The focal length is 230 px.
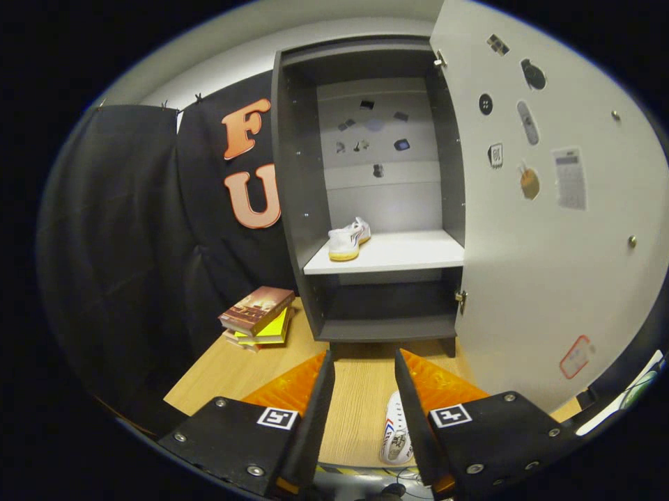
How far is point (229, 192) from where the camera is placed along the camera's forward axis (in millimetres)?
910

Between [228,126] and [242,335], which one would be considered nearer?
[242,335]

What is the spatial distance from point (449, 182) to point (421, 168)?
0.409 ft

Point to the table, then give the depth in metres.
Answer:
(360, 397), 0.394 metres

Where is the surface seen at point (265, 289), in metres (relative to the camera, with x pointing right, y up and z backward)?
(-0.249, -0.156, -0.774)

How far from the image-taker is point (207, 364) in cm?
54.2

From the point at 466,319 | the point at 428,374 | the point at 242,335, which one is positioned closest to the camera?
the point at 428,374

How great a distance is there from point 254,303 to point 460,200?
0.661m

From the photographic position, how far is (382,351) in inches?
20.95

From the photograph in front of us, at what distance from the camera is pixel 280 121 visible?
372 millimetres

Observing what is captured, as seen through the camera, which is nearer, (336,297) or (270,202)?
(336,297)

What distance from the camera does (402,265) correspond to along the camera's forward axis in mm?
404

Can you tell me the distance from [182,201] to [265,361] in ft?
2.992

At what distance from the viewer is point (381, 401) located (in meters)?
0.373

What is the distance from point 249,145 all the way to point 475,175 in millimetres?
880

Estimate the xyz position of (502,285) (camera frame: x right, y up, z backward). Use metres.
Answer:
(0.213, -0.051, -0.233)

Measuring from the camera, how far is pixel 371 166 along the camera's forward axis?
2.007 feet

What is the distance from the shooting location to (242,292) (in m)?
1.028

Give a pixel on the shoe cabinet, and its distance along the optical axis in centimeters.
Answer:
(373,194), 63.4 centimeters
